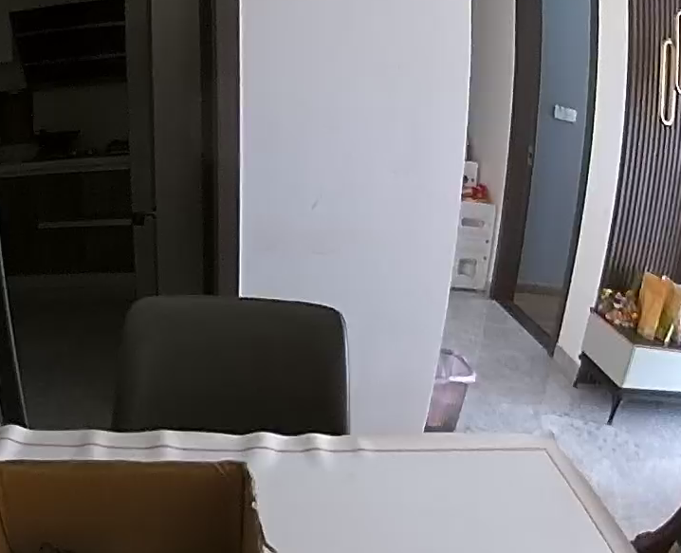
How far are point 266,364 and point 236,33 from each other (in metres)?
0.90

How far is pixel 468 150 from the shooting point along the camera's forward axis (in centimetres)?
407.1

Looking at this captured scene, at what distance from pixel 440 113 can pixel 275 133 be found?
1.479 ft

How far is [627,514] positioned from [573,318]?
124.8cm

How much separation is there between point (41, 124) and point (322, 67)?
2.63 metres

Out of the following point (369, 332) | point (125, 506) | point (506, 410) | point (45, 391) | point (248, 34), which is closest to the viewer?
point (125, 506)

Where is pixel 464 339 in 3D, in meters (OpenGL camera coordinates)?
(0.699, -0.324, -3.234)

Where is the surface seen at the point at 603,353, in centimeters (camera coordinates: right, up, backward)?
(126.8, -29.1, -258.3)

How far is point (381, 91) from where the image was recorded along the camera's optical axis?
1512 mm

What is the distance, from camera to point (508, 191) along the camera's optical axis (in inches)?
150.59

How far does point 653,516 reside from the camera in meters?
1.87

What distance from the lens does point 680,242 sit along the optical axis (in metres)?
2.71

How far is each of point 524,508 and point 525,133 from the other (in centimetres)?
343.1

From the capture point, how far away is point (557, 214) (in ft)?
12.60

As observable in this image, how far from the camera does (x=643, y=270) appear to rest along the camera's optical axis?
2718 mm

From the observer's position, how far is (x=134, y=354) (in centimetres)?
91.6

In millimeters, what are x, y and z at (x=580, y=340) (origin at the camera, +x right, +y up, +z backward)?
(1250, -260, -2837)

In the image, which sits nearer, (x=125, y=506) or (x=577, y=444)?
(x=125, y=506)

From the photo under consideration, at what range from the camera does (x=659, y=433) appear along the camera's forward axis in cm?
248.1

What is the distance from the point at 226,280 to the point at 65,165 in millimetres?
2187

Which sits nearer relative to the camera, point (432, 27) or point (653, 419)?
point (432, 27)

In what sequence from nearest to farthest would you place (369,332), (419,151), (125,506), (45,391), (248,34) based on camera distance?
1. (125,506)
2. (248,34)
3. (419,151)
4. (369,332)
5. (45,391)
